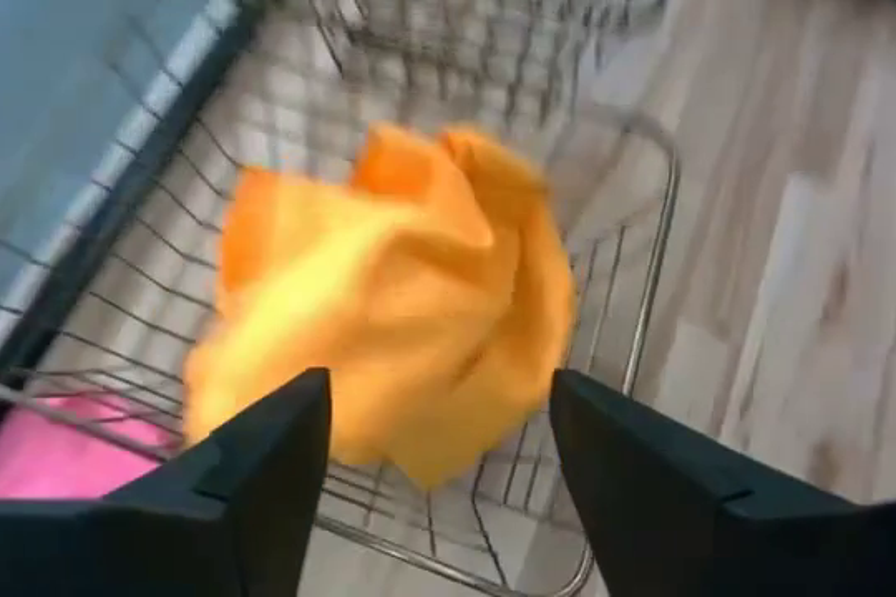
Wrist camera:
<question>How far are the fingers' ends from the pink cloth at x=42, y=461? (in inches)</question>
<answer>12.1 inches</answer>
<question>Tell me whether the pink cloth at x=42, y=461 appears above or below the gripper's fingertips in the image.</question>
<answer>Below</answer>
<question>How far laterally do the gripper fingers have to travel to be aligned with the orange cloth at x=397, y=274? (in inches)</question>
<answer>Left by 0.4 inches</answer>
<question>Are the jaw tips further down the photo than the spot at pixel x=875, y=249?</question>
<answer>Yes</answer>
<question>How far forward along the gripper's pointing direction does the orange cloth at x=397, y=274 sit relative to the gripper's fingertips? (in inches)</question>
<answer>4.9 inches</answer>
